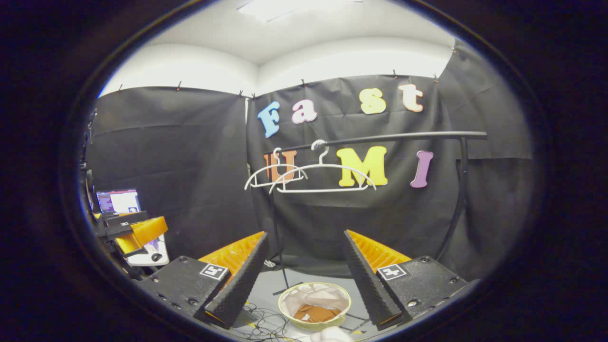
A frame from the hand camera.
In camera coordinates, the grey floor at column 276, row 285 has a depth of 92 cm.
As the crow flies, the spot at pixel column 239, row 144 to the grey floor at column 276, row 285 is 145 cm.
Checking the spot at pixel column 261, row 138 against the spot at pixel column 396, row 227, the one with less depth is the spot at pixel column 396, row 227.
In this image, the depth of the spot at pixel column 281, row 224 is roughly 121 cm.
